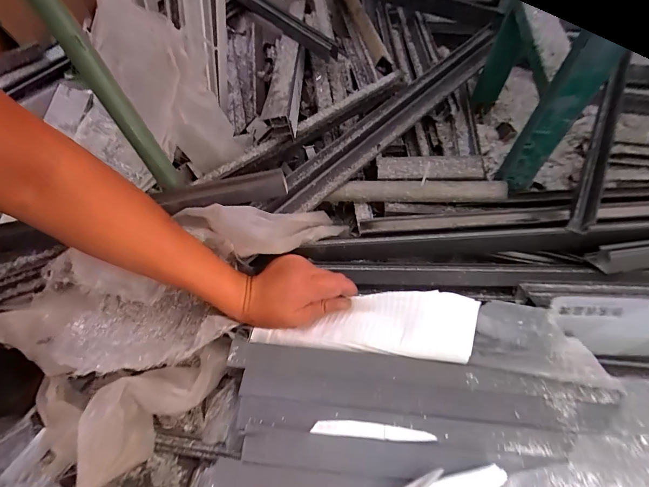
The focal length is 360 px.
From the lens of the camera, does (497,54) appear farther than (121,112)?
Yes

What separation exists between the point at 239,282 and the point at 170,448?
0.580 ft

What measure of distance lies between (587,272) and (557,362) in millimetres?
147

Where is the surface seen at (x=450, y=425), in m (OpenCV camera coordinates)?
(0.106, 0.153, 0.306)

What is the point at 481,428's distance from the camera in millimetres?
307

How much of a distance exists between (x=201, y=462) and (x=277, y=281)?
0.642 feet

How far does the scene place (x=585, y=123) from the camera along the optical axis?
61.0 cm

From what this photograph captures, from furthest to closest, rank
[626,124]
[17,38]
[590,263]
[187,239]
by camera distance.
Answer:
[626,124] > [17,38] > [590,263] > [187,239]

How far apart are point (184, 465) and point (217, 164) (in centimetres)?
35.8

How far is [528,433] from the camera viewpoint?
306 millimetres

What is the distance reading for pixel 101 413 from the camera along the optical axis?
351 mm

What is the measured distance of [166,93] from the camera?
42.8 centimetres

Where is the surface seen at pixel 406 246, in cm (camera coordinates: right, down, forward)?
(10.0, 0.4, 43.9)

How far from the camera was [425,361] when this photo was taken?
0.343 metres

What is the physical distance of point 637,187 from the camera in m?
0.482

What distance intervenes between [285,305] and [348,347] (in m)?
0.077

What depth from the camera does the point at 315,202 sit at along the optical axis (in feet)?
1.543

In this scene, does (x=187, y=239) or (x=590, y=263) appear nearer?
(x=187, y=239)

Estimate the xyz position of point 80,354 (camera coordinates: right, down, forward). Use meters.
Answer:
(-0.242, 0.110, 0.360)

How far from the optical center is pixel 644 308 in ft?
1.169

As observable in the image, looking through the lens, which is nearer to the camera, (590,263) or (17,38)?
(590,263)

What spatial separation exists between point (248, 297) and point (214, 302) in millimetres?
35

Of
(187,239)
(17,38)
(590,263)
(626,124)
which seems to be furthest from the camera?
(626,124)
